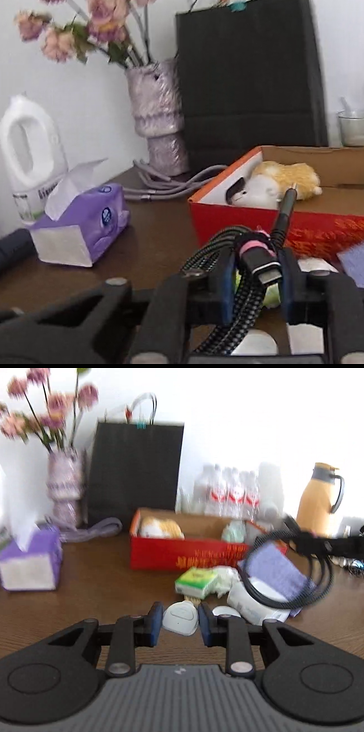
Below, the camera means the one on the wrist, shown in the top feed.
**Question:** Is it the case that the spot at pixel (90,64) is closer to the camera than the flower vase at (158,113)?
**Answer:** no

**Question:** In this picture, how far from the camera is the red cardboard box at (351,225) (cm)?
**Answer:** 32.9 centimetres

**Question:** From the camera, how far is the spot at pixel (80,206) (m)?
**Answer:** 0.497 metres

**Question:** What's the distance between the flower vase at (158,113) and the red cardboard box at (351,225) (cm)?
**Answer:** 48.2 centimetres

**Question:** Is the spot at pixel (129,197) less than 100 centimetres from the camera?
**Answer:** yes

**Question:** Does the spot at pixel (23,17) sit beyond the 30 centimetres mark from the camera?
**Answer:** yes

